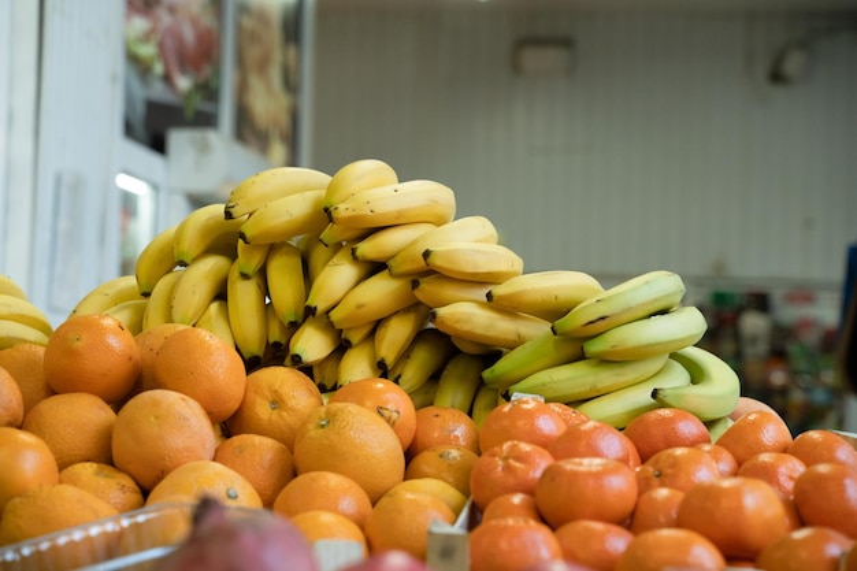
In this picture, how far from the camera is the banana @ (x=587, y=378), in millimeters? approximately 1343 millimeters
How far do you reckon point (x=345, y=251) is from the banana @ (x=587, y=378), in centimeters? approximately 27.9 centimeters
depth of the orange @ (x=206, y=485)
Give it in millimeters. approximately 1052 millimeters
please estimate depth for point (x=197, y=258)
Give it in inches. approximately 58.2 inches
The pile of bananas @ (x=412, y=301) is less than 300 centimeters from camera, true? yes
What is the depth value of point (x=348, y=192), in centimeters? approximately 140.7 centimeters
